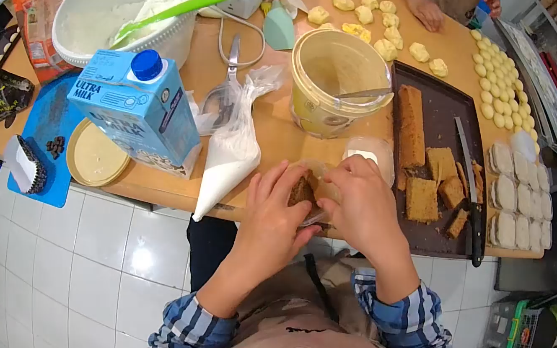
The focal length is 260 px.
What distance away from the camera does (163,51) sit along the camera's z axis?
0.263 meters

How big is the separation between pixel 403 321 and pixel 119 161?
44.8 cm

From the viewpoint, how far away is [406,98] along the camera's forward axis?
39.7 cm

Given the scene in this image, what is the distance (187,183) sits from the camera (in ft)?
1.162

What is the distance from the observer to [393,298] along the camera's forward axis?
0.818 ft

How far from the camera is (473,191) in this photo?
39.0 centimetres

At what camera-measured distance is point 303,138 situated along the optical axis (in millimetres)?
394

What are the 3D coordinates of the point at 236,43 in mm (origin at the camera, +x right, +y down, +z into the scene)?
(-74, -239, 423)

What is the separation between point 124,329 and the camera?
84.1cm

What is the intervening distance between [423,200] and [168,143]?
14.89 inches

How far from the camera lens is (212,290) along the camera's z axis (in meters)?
0.281

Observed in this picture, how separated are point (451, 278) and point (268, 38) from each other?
1397 mm

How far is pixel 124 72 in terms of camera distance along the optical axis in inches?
7.01

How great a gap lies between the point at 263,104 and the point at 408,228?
1.012ft

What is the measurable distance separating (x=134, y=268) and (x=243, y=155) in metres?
0.922

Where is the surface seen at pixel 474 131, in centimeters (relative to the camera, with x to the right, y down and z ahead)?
(43.9, -9.9, 44.7)

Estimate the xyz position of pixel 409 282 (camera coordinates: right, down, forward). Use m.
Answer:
(0.148, 0.120, 0.243)

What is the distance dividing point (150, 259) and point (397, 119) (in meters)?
1.027

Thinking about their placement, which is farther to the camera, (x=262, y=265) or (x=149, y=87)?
(x=262, y=265)
